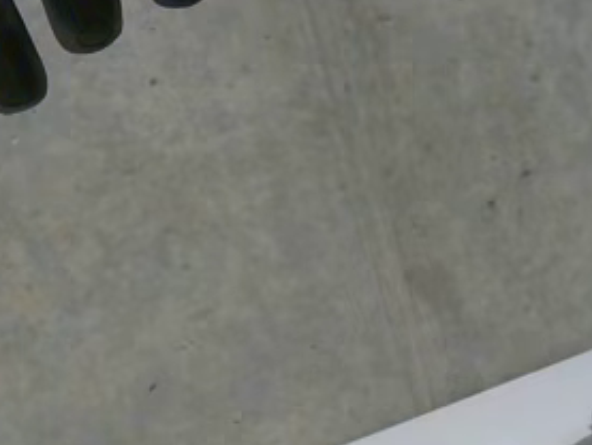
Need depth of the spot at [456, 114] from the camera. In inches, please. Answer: 27.1 inches
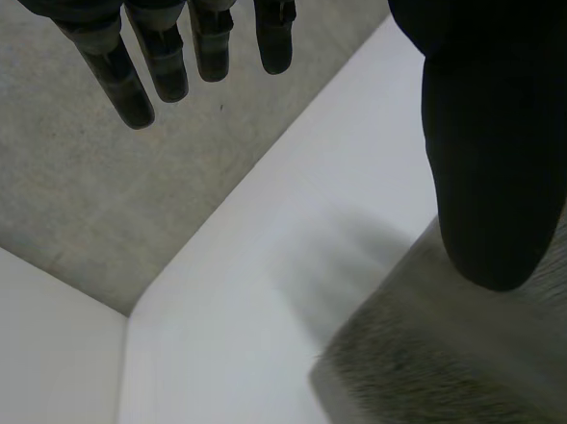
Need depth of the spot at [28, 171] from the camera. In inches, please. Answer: 20.6 inches
